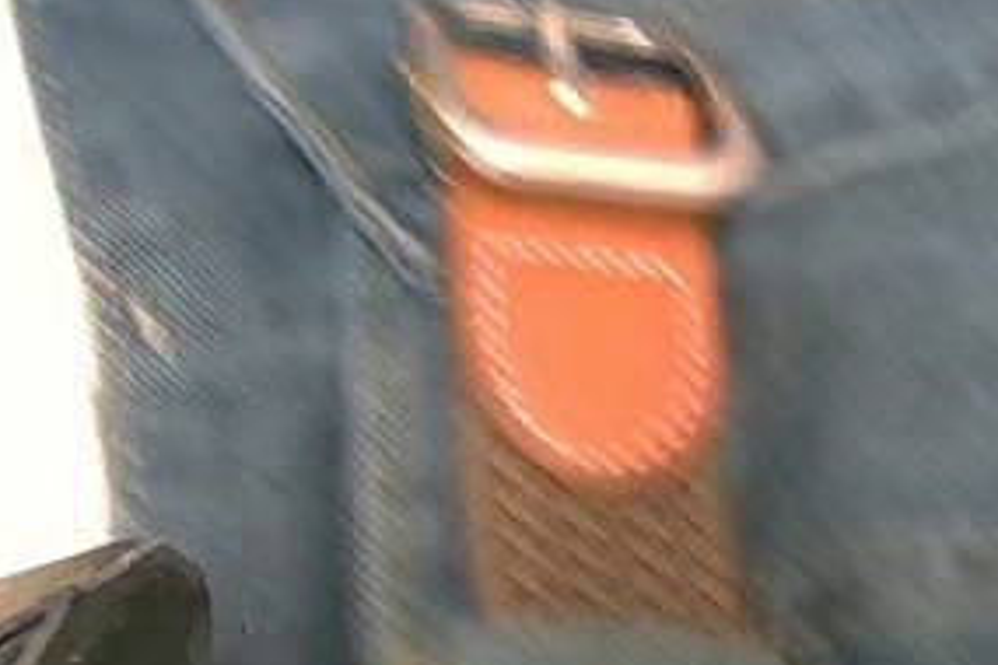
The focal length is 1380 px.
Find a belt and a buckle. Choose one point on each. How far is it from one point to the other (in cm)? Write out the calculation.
Belt: pixel (590, 148), depth: about 13.8 cm
Buckle: pixel (572, 43), depth: about 15.2 cm
Difference across the image: about 1.5 cm
Depth difference = 15.2 - 13.8 = 1.4 cm
Straight-line distance = sqrt(difference across the image^2 + depth difference^2) = sqrt(1.5^2 + 1.4^2) = 2.1 cm
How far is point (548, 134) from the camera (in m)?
0.138
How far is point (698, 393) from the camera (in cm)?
13.0
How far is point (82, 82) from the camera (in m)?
0.152
